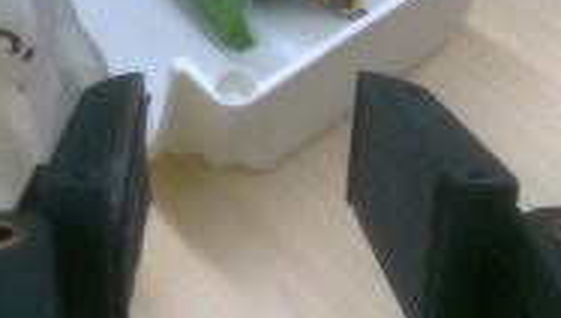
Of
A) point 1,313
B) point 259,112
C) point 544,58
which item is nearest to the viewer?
point 1,313

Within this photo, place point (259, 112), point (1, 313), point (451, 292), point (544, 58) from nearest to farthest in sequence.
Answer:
point (1, 313) < point (451, 292) < point (259, 112) < point (544, 58)

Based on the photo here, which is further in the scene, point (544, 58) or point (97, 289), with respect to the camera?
point (544, 58)

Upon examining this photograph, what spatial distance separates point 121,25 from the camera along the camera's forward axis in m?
0.364

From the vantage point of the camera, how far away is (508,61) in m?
0.362

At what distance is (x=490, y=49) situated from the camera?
0.366m

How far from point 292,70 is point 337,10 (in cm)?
13.4

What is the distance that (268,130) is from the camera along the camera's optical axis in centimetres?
27.7

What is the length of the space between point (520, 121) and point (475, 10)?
7.7cm

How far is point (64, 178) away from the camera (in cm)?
7.2

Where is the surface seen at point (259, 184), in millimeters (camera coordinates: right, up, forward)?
(-11, -11, 312)

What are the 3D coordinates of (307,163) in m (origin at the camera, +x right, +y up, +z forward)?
(0.012, -0.002, 0.319)

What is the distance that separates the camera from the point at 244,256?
292 millimetres

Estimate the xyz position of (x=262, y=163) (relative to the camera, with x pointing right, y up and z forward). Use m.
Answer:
(-0.009, -0.002, 0.307)

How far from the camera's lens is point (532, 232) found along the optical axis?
73 mm

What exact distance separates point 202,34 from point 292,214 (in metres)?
0.121

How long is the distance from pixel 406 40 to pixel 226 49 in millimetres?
98

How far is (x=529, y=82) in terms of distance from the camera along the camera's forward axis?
35.5 centimetres

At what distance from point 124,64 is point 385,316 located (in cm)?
18.2

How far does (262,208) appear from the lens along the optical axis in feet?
1.002

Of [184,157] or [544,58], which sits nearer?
[184,157]

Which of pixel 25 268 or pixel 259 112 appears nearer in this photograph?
pixel 25 268

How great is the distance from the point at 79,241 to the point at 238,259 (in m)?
0.221
